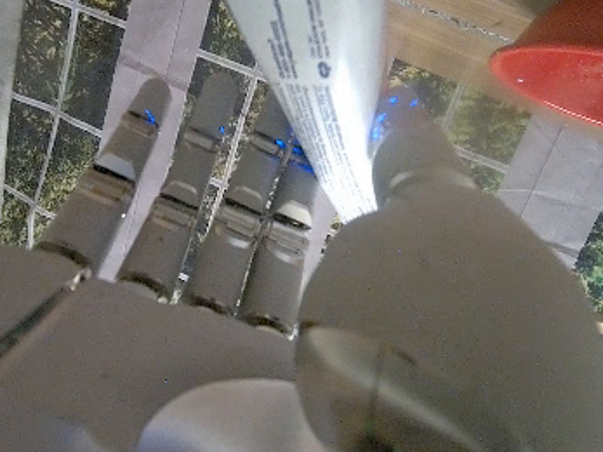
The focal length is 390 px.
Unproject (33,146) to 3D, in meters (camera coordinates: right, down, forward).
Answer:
(-0.580, -0.158, 0.773)

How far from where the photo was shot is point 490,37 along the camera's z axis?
1.309ft

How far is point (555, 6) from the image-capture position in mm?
235

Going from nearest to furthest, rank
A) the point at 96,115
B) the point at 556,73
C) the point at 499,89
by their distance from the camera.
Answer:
1. the point at 556,73
2. the point at 499,89
3. the point at 96,115

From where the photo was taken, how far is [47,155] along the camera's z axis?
0.767 meters

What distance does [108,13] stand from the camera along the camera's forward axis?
2.277 feet

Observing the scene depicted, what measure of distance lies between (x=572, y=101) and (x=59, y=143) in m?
0.838

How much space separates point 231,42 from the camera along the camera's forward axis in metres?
0.674

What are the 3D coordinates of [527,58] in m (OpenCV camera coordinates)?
(0.155, -0.109, 0.289)

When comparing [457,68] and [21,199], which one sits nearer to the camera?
[457,68]

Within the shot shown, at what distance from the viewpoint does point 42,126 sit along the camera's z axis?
2.497 feet

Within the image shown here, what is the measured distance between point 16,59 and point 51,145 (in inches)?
6.86

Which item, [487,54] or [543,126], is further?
[543,126]

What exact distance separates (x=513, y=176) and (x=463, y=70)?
206 mm

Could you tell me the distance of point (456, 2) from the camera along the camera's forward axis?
0.351 m

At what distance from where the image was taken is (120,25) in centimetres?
69.3

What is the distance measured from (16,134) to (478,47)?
0.878 metres
